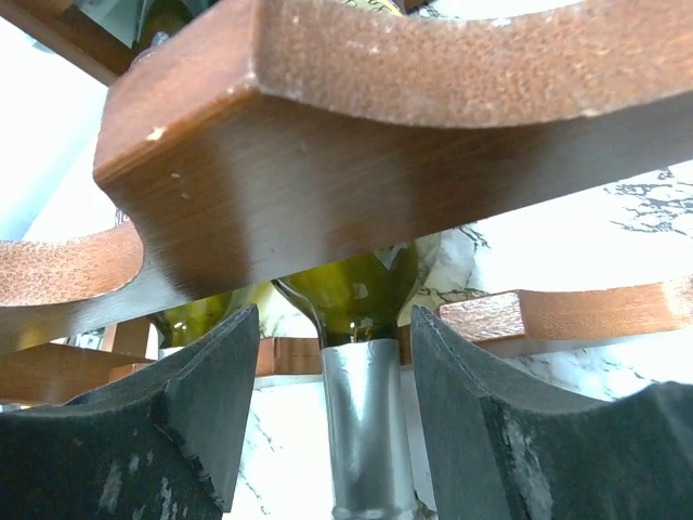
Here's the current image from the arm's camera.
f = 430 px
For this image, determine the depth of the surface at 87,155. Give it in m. Somewhere near 0.476 metres.
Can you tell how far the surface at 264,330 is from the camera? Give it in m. 0.227 metres, roughly.
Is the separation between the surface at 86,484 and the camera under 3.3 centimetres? No.
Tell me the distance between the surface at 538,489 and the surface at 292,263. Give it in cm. Straight line: 4.7 centimetres.
